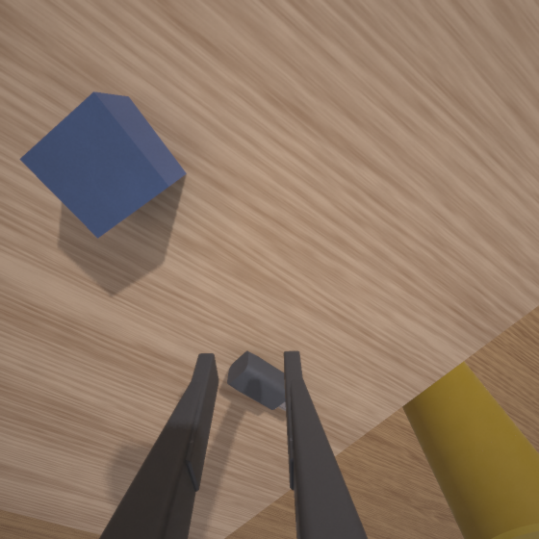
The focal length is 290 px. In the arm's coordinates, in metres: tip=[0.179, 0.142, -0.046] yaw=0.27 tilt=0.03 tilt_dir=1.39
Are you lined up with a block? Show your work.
Block: at (103, 161)
Going straight down, the gripper lands at: (253, 308)
Gap right in the picture: about -0.038 m
Gap up in the picture: about 0.069 m
Picture right, in the arm's axes = (cos(yaw), sin(yaw)) = (cos(0.27), sin(0.27)) = (0.964, 0.267)
Picture up, in the arm's axes = (-sin(yaw), cos(yaw)) = (-0.267, 0.964)
Move = gap right * picture right + gap up * picture up = -0.038 * (0.964, 0.267) + 0.069 * (-0.267, 0.964) = (-0.055, 0.056) m
New position = tip + move = (0.179, 0.142) + (-0.055, 0.056) = (0.124, 0.198) m
Length of the move = sqrt((-0.055)^2 + 0.056^2) = 0.078 m
Lined up (within 0.02 m)? 0.078 >= 0.02, so no
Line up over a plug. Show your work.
Plug: at (258, 380)
Going straight down, the gripper lands at: (253, 308)
Gap right in the picture: about 0.001 m
Gap up in the picture: about -0.031 m
Picture right, in the arm's axes = (cos(yaw), sin(yaw)) = (cos(0.27), sin(0.27)) = (0.964, 0.267)
Picture up, in the arm's axes = (-sin(yaw), cos(yaw)) = (-0.267, 0.964)
Move = gap right * picture right + gap up * picture up = 0.001 * (0.964, 0.267) + (-0.031) * (-0.267, 0.964) = (0.009, -0.030) m
New position = tip + move = (0.179, 0.142) + (0.009, -0.030) = (0.188, 0.112) m
Length of the move = sqrt(0.009^2 + (-0.030)^2) = 0.031 m
Already lined up (within 0.02 m)? 0.031 >= 0.02, so no
